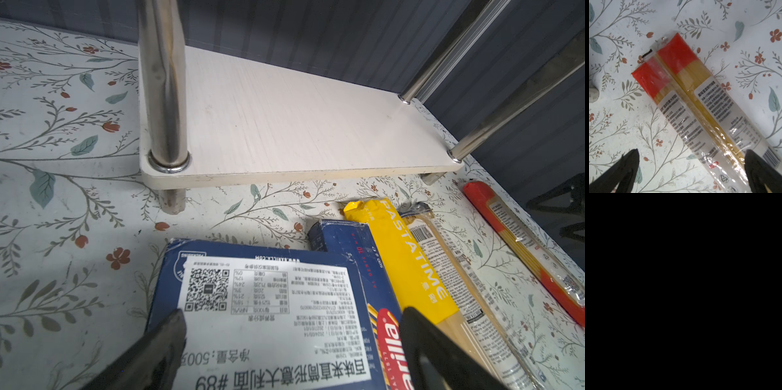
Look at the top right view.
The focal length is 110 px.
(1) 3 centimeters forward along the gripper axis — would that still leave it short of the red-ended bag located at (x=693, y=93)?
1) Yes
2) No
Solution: 1
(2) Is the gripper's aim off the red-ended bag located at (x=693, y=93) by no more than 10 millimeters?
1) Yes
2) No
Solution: 2
